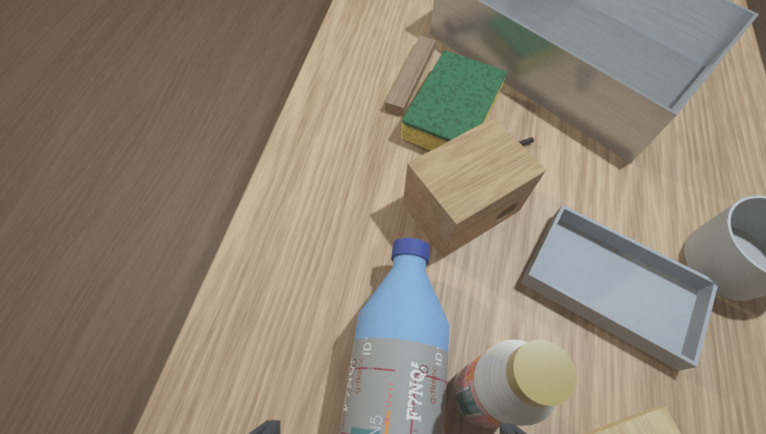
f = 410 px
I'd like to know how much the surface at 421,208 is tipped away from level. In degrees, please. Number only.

90

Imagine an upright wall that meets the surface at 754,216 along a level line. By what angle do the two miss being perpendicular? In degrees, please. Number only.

88

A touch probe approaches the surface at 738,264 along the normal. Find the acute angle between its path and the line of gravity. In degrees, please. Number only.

89

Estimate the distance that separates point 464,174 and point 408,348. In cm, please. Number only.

14

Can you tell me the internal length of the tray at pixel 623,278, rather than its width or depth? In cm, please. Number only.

13

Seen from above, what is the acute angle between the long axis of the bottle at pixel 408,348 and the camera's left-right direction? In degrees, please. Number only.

83

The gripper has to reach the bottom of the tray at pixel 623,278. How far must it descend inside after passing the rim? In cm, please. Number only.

2

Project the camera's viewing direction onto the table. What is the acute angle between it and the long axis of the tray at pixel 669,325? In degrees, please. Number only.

60

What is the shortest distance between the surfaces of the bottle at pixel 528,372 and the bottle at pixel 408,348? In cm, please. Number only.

1

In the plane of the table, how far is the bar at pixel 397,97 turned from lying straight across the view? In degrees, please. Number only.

69

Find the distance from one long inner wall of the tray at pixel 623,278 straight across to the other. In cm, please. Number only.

7

